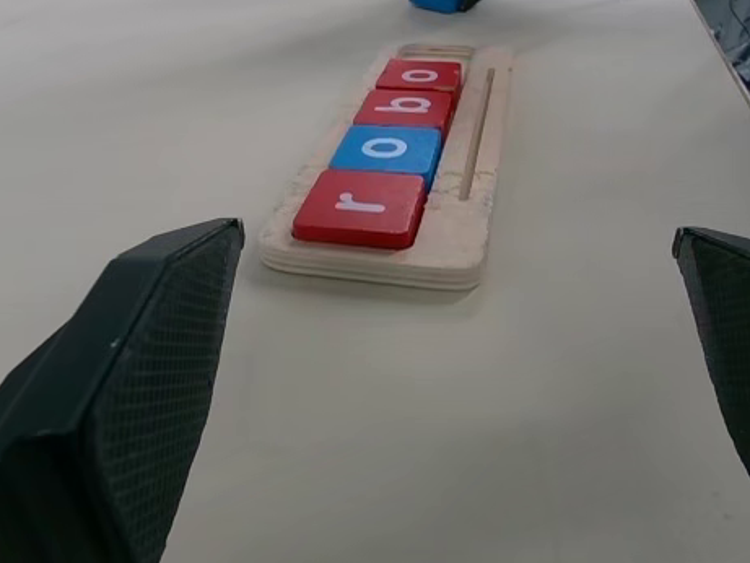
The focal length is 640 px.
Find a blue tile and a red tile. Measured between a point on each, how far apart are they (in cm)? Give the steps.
Blue tile: at (370, 148), depth ≈ 19.0 cm
Red tile: at (352, 209), depth ≈ 16.3 cm
Difference across the image ≈ 1.8 cm
Depth difference = 19.0 − 16.3 = 2.7 cm
Straight-line distance = √(difference across the image² + depth difference²) = √(1.8² + 2.7²) = 3.2 cm
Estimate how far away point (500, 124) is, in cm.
21.2
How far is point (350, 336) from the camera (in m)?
0.142
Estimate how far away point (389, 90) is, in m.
0.234
